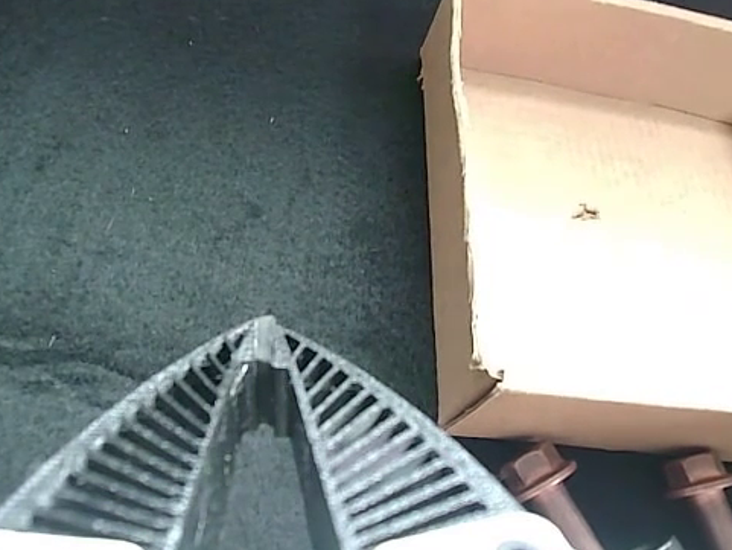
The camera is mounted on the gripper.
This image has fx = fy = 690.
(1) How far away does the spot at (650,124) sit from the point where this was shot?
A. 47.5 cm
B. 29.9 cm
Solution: B. 29.9 cm
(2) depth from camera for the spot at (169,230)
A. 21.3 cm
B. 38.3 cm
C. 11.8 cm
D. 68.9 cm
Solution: A. 21.3 cm
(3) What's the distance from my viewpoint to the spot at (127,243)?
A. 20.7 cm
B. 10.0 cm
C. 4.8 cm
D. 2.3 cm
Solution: A. 20.7 cm
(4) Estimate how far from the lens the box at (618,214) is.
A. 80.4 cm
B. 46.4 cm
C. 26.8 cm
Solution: C. 26.8 cm
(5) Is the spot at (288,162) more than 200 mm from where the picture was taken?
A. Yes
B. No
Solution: A. Yes
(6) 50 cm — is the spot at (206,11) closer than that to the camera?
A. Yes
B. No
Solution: A. Yes
